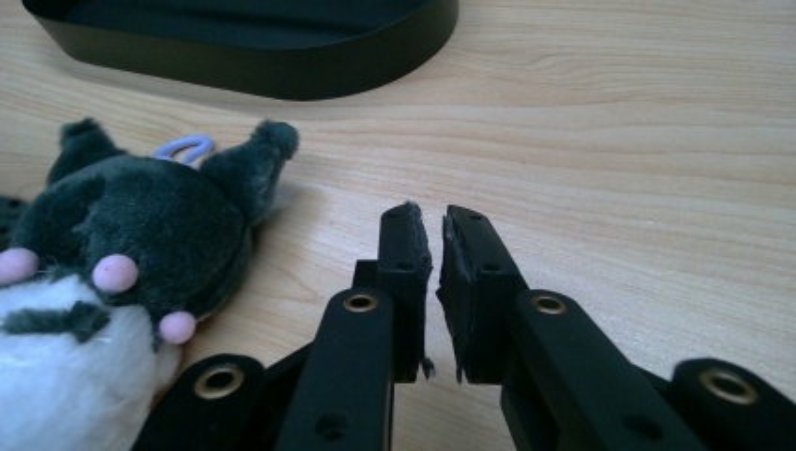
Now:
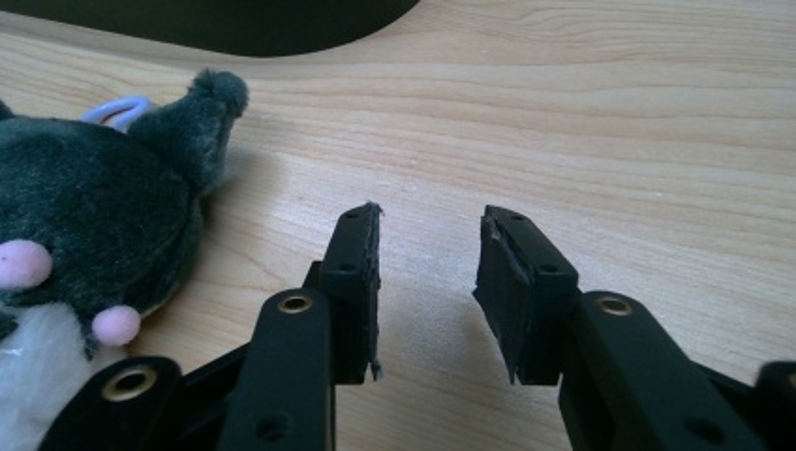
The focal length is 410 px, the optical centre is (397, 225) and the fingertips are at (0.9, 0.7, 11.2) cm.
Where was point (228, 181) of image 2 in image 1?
[274, 210]
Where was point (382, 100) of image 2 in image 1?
[404, 138]
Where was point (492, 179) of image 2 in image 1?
[498, 208]
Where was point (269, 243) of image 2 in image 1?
[304, 261]
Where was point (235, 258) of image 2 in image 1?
[277, 273]
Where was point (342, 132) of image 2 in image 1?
[369, 166]
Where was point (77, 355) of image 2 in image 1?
[147, 348]
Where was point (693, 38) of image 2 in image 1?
[691, 80]
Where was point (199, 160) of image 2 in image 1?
[254, 196]
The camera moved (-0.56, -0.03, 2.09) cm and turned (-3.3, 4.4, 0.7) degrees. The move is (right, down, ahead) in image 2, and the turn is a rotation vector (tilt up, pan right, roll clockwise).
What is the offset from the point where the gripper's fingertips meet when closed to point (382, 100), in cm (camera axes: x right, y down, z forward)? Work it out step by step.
In image 1: (404, 138)
Lens distortion: small
Without the rotation = (404, 138) rotated by (3.3, -4.4, -0.7) degrees = (371, 113)
Parallax in y = 113 − 100 = 13 px
Pixels from centre = 113 − 225 = -112 px
Depth = (focal length × move down − pixels from centre × move ahead) / parallax = (410 × (-0.03) − (-112) × 2.09) / 13 = (-12.3 − (-234.08)) / 13 = 221.78 / 13 = 17.1 cm
Right of the camera = (x − centre x) × depth / focal length = (382 − 397) × 17.1 / 410 = -0.6 cm
Down from the camera = (y − centre y) × depth / focal length = (100 − 225) × 17.1 / 410 = -5.2 cm
Offset = (right, down, depth) − fingertips = (-0.6, -5.2, 17.1) − (0.9, 0.7, 11.2) = (-1.5, -5.9, 5.9) cm
If I closed now, would that point be between the fingertips? no
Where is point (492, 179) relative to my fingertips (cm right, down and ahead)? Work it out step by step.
In image 1: (498, 208)
Lens distortion: small
Without the rotation = (498, 208) rotated by (3.3, -4.4, -0.7) degrees = (465, 184)
Parallax in x = 465 − 492 = -27 px
Pixels from centre = 465 − 397 = 68 px
Depth = (focal length × move right − pixels from centre × move ahead) / parallax = (410 × (-0.56) − 68 × 2.09) / (-27) = (-229.6 − 142.12) / (-27) = -371.72 / (-27) = 13.8 cm
Right of the camera = (x − centre x) × depth / focal length = (492 − 397) × 13.8 / 410 = 3.2 cm
Down from the camera = (y − centre y) × depth / focal length = (179 − 225) × 13.8 / 410 = -1.5 cm
Offset = (right, down, depth) − fingertips = (3.2, -1.5, 13.8) − (0.9, 0.7, 11.2) = (2.3, -2.2, 2.6) cm
If I closed now, would that point be between the fingertips? no
